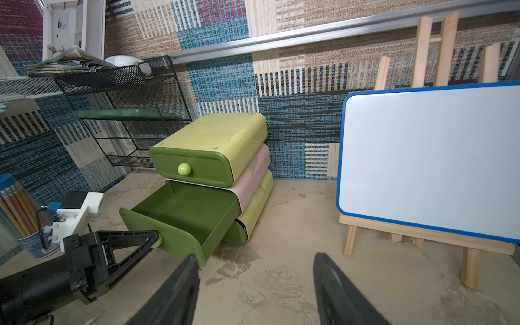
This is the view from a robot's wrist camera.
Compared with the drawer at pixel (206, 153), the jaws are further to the right in the image.
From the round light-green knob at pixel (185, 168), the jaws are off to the right as seen in the photo.
